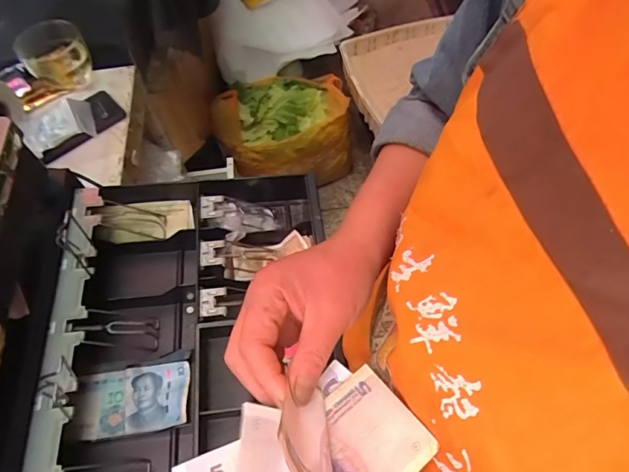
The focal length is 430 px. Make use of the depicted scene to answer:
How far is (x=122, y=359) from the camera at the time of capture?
1.541 ft

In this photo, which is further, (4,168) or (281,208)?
(281,208)

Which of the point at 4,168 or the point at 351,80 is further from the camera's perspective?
the point at 351,80

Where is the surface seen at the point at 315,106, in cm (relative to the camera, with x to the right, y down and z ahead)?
(0.3, -44.1, 145.9)

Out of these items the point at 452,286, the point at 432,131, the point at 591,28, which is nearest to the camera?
the point at 591,28

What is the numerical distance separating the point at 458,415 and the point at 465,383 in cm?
1.7

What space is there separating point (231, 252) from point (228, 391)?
0.541ft

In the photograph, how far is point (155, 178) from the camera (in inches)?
30.83

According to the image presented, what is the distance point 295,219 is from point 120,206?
0.228 meters

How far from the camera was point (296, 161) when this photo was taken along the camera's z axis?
1444mm

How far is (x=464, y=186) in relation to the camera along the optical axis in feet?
0.729

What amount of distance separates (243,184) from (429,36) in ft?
4.370

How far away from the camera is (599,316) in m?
0.167

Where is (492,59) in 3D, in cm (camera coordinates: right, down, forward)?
(9.8, -9.7, 23.5)

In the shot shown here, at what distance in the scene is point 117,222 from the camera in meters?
0.530

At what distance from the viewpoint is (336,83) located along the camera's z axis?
4.995ft

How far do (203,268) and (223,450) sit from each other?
0.296m

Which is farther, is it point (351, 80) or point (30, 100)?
point (351, 80)

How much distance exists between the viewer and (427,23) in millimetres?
1565

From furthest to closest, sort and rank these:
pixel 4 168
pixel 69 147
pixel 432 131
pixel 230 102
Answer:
pixel 230 102 > pixel 69 147 > pixel 4 168 > pixel 432 131

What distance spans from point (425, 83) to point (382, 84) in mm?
1187

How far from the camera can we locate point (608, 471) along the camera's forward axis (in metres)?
0.160

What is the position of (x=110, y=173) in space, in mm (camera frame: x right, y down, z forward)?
(-307, -95, 645)
